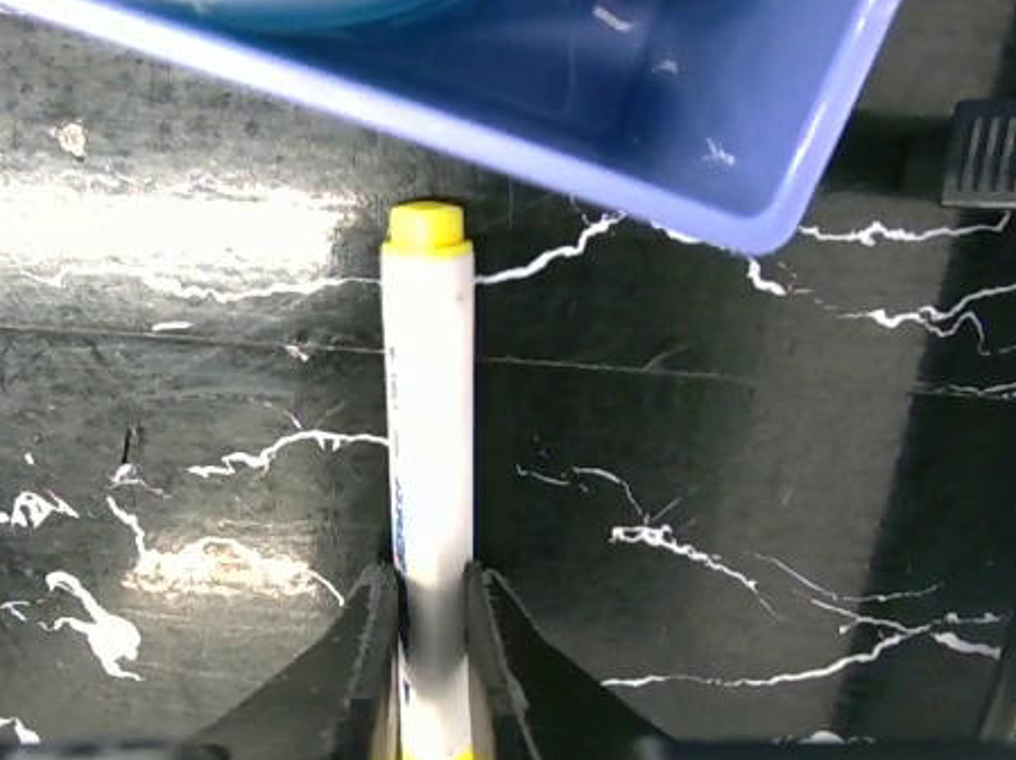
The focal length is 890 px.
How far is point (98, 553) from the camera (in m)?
0.150
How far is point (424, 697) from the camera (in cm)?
14.5
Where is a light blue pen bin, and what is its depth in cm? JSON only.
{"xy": [734, 55], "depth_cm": 7.3}
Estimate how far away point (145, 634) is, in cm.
15.6
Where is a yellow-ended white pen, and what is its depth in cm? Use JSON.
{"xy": [426, 265], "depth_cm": 12.0}
